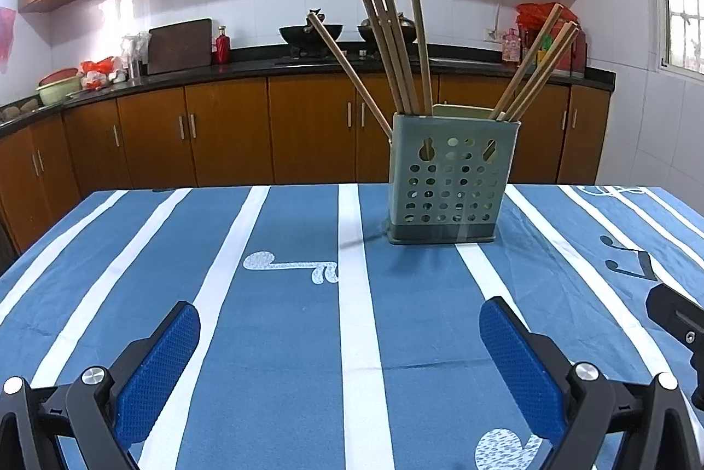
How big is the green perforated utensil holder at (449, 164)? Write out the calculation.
Real size ≈ 15.5 cm
Edge pixels: (450, 242), (456, 105)
Size in pixels = √((456 - 450)² + (242 - 105)²) = 137 px
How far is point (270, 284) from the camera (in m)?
0.308
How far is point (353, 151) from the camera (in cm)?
151.3
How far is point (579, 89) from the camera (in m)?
1.428
